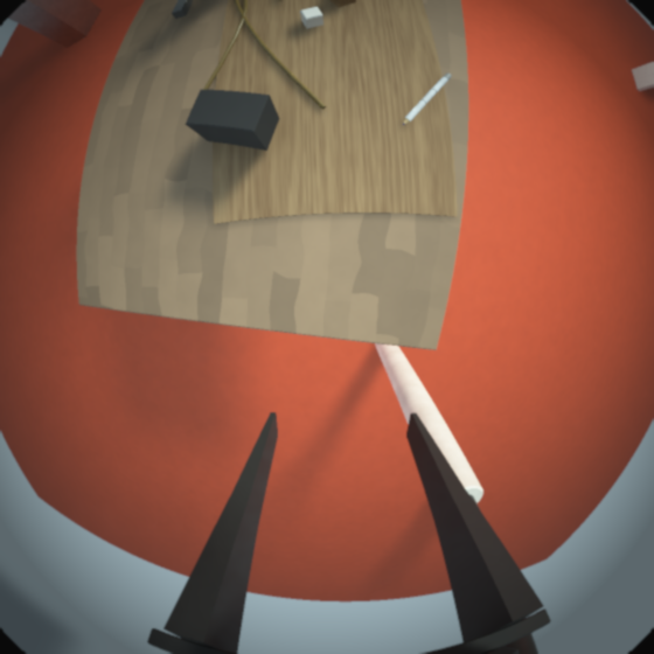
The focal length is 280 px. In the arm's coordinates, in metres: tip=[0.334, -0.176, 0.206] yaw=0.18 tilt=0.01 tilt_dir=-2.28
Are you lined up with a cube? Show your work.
Cube: at (312, 18)
Where the gripper would land: (335, 322)
Offset right in the image ≈ -0.035 m
Offset up in the image ≈ 0.407 m
Image right, in the arm's axes = (cos(yaw), sin(yaw)) = (cos(0.18), sin(0.18)) = (0.984, 0.179)
Image up, in the arm's axes = (-sin(yaw), cos(yaw)) = (-0.179, 0.984)
Move = offset right * image right + offset up * image up = -0.035 * (0.984, 0.179) + 0.407 * (-0.179, 0.984) = (-0.107, 0.394) m
Target = tip + move = (0.334, -0.176) + (-0.107, 0.394) = (0.227, 0.218) m
Length of the move = sqrt((-0.107)^2 + 0.394^2) = 0.408 m
Lined up (within 0.02 m)? 0.408 >= 0.02, so no
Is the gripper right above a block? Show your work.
Block: at (234, 118)
Where the gripper would land: (335, 322)
Offset right in the image ≈ -0.103 m
Offset up in the image ≈ 0.223 m
Image right, in the arm's axes = (cos(yaw), sin(yaw)) = (cos(0.18), sin(0.18)) = (0.984, 0.179)
Image up, in the arm's axes = (-sin(yaw), cos(yaw)) = (-0.179, 0.984)
Move = offset right * image right + offset up * image up = -0.103 * (0.984, 0.179) + 0.223 * (-0.179, 0.984) = (-0.141, 0.201) m
Target = tip + move = (0.334, -0.176) + (-0.141, 0.201) = (0.193, 0.025) m
Length of the move = sqrt((-0.141)^2 + 0.201^2) = 0.246 m
Lined up (within 0.02 m)? 0.246 >= 0.02, so no
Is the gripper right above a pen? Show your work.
Pen: at (426, 98)
Where the gripper would land: (335, 322)
Offset right in the image ≈ 0.105 m
Offset up in the image ≈ 0.286 m
Image right, in the arm's axes = (cos(yaw), sin(yaw)) = (cos(0.18), sin(0.18)) = (0.984, 0.179)
Image up, in the arm's axes = (-sin(yaw), cos(yaw)) = (-0.179, 0.984)
Move = offset right * image right + offset up * image up = 0.105 * (0.984, 0.179) + 0.286 * (-0.179, 0.984) = (0.052, 0.300) m
Target = tip + move = (0.334, -0.176) + (0.052, 0.300) = (0.386, 0.124) m
Length of the move = sqrt(0.052^2 + 0.300^2) = 0.304 m
Lined up (within 0.02 m)? 0.304 >= 0.02, so no
